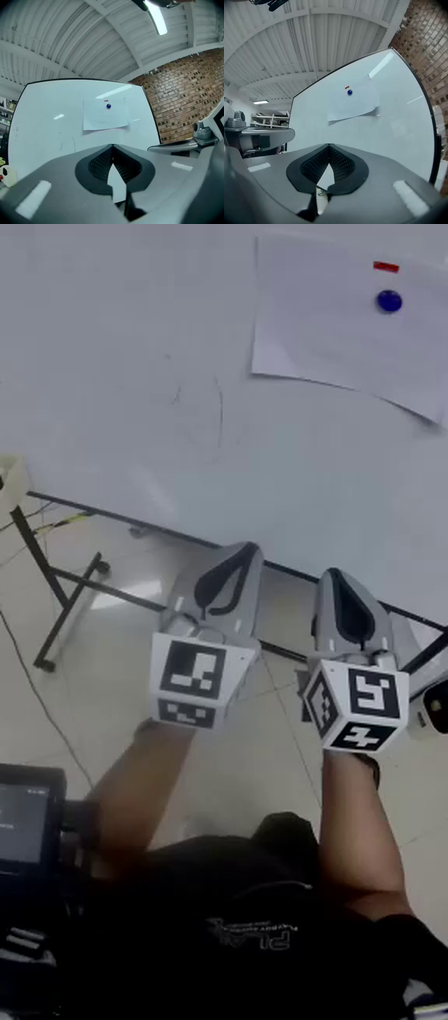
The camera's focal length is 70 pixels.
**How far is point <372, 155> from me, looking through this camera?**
6.6 cm.

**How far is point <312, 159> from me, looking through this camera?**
6.4 cm.

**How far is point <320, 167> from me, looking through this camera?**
8.0 cm.

